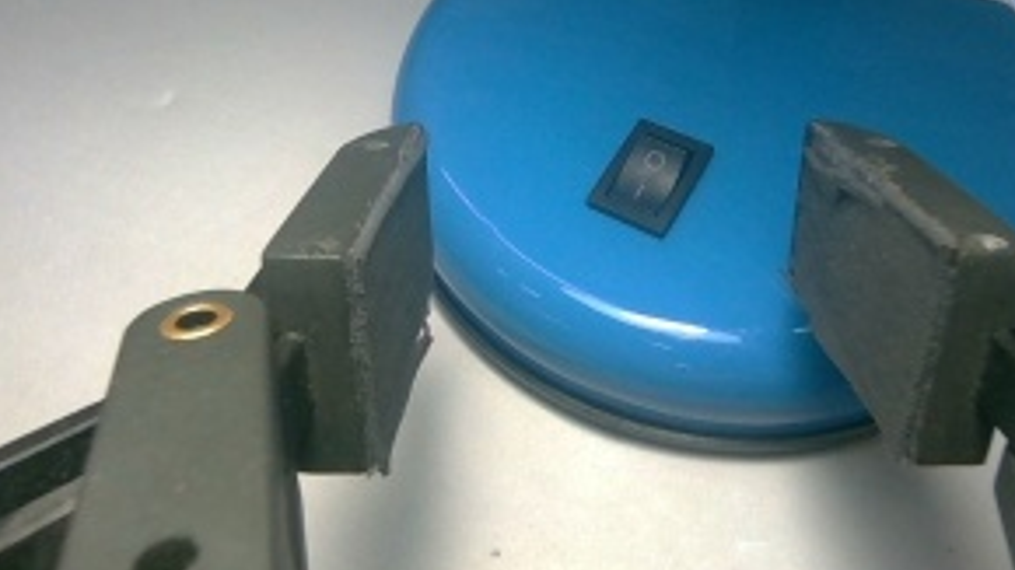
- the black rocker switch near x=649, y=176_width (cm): 1.5
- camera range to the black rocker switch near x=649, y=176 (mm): 134
